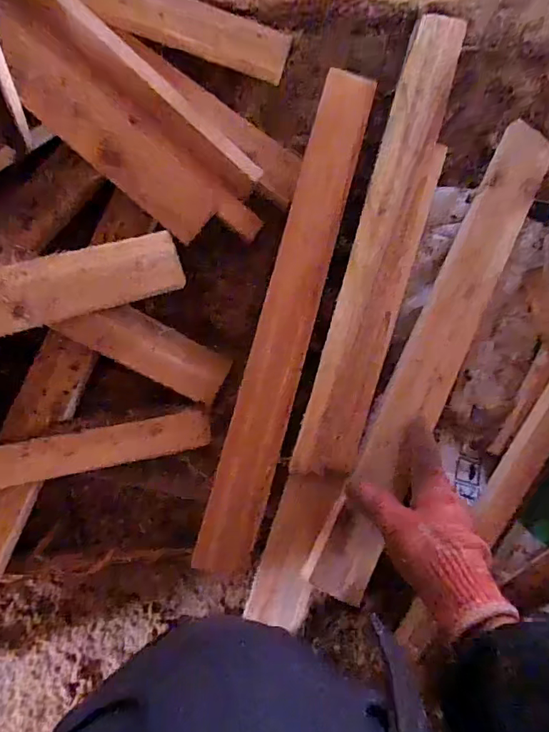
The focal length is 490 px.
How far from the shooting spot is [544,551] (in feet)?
1.393

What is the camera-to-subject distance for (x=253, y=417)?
0.449 metres

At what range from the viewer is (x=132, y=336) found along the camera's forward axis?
459mm

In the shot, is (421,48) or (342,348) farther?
(421,48)

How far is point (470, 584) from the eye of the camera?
0.321 m

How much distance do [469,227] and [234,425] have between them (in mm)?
302

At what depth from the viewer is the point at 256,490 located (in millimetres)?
439

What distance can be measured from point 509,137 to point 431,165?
0.094 m

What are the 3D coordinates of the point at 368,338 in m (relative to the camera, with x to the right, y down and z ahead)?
(0.086, -0.025, 0.443)

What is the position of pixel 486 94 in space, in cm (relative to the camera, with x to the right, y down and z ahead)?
(23.3, -29.9, 53.7)

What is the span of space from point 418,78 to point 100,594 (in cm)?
61.5

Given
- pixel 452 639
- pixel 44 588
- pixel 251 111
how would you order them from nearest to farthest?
pixel 452 639
pixel 44 588
pixel 251 111

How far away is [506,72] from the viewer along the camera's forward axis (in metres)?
0.537

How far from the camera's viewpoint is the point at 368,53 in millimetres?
545

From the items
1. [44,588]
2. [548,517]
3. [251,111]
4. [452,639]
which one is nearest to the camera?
[452,639]

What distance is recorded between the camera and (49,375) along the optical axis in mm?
464

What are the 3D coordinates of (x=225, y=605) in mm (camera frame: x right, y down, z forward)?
(-48, 236, 481)

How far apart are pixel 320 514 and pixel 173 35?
505 mm

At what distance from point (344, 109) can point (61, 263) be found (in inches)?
12.48

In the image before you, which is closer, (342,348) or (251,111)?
(342,348)

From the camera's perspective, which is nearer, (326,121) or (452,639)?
(452,639)

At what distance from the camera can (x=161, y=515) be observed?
0.483 m

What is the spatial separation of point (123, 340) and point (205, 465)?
0.143 m
